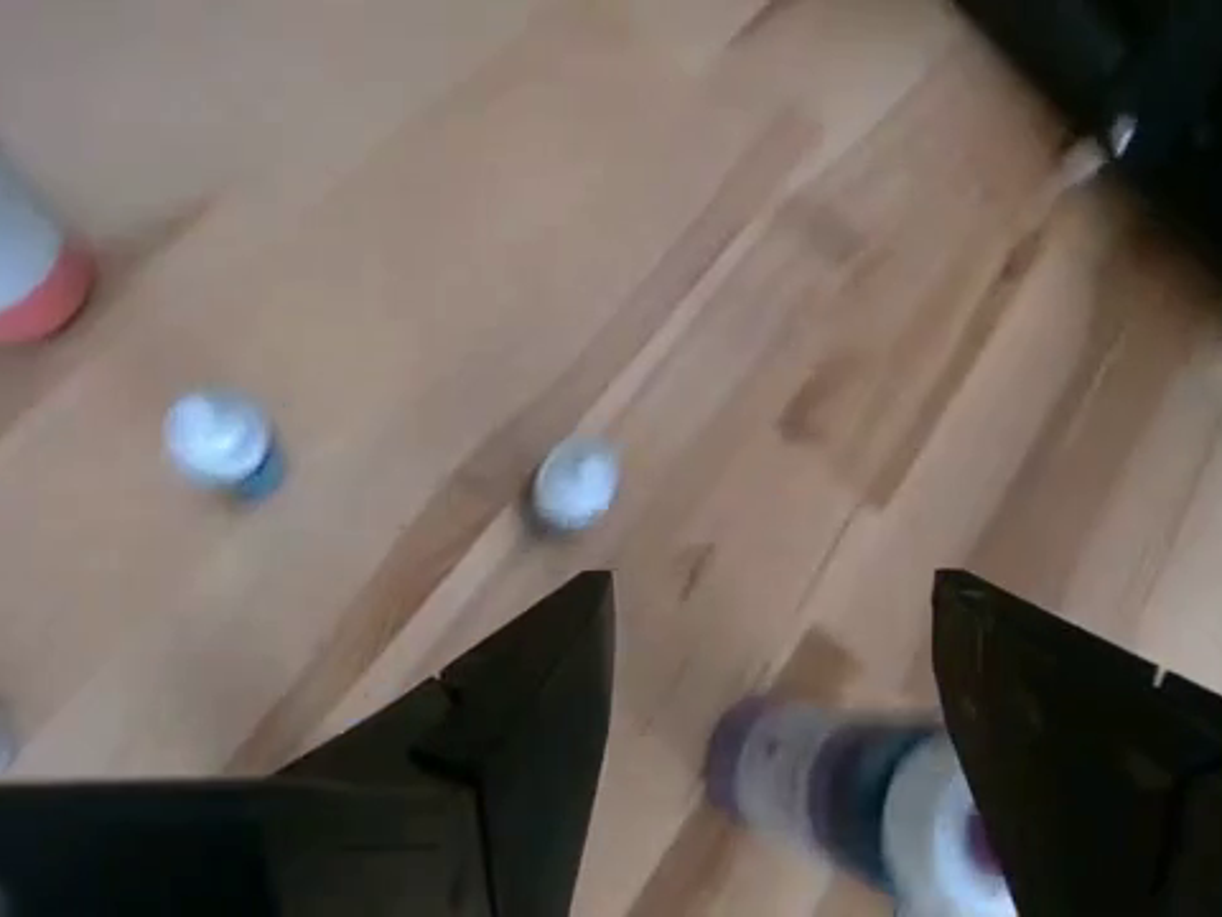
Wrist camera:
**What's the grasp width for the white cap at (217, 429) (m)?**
0.019m.

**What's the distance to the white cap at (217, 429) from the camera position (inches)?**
6.1in.

